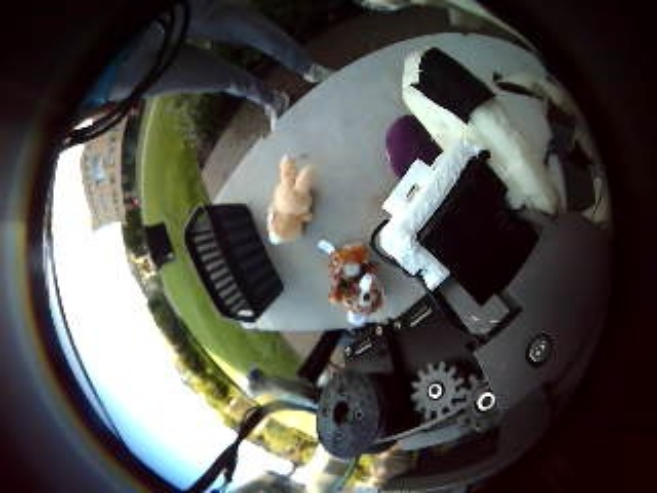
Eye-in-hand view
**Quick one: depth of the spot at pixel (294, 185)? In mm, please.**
273 mm

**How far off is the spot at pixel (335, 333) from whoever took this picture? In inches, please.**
18.9 in

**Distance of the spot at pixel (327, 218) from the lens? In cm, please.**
34.2 cm

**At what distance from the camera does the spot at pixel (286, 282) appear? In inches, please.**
18.4 in

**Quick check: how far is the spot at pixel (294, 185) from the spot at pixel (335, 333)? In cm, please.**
47.2 cm

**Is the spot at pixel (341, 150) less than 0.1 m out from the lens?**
No

